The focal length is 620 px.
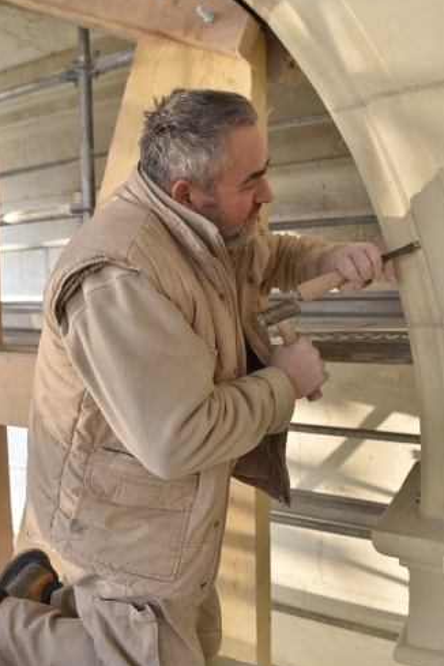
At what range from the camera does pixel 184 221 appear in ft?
5.19

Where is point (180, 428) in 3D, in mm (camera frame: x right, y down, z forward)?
(-92, 210, 1376)

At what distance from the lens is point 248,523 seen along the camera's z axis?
2267 millimetres

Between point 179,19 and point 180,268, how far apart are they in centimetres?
113

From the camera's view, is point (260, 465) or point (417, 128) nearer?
point (417, 128)

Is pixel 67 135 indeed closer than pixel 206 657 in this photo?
No

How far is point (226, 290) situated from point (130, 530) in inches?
25.8

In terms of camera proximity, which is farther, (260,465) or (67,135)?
(67,135)

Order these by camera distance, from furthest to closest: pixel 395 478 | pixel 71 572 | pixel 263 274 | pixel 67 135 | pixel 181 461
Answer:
pixel 67 135 > pixel 395 478 > pixel 263 274 > pixel 71 572 > pixel 181 461

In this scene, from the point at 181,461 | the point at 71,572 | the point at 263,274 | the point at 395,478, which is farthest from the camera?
the point at 395,478

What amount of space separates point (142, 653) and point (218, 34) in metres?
1.89

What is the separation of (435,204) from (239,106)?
0.57m

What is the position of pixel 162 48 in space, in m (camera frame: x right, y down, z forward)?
(-0.22, -1.05, 2.29)

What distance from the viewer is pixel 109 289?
1404 millimetres

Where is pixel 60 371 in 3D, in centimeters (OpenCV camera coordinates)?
(-42, 10, 163)

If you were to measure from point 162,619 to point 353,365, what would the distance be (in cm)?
232

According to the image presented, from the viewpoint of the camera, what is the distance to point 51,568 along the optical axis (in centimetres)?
217

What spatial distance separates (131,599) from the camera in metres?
1.59

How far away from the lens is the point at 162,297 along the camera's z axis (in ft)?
4.61

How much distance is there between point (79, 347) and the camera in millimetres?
1449

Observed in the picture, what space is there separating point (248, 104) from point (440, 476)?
1.13m

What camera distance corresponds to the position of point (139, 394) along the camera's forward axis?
1.37m

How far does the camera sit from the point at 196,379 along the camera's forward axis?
140cm
